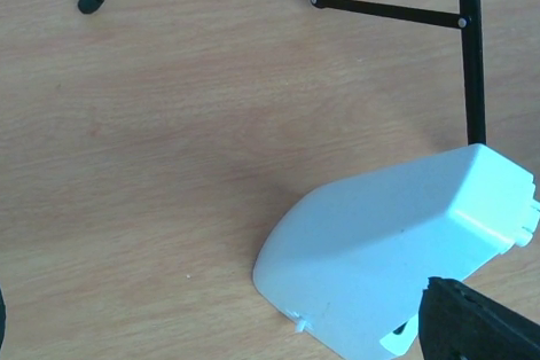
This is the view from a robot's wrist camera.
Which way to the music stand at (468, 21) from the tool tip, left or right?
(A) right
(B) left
A
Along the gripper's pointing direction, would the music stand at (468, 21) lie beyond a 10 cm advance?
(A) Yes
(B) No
A
